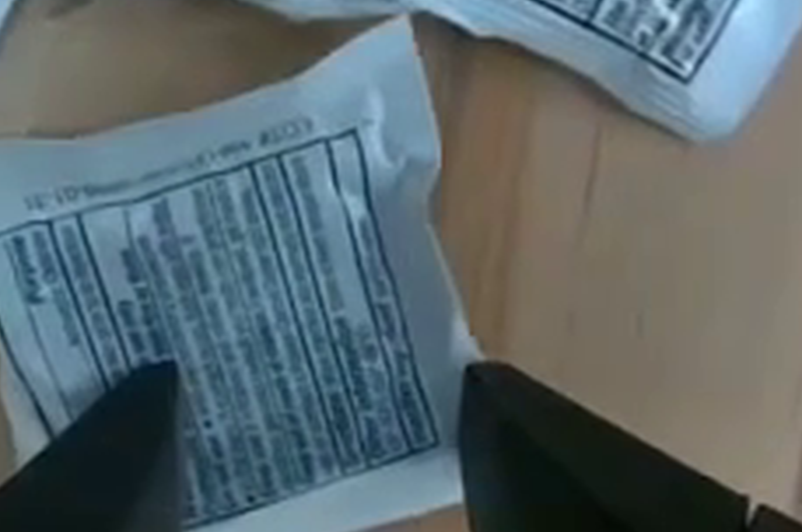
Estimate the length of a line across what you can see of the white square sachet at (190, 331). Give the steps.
Real span ≈ 4.2 cm
Edge pixels: (1, 387), (441, 259)
Span in the image = √((441 − 1)² + (387 − 259)²) = 458 px
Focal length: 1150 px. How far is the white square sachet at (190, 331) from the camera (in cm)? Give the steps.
Depth = focal length × real span / span in the image = 1150 × 4.2 / 458 = 10.5 cm
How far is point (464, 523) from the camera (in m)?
0.113
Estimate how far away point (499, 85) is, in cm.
10.6
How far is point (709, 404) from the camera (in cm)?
11.2
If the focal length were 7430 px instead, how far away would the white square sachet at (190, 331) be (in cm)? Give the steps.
Depth = focal length × real span / span in the image = 7430 × 4.2 / 458 = 68.1 cm
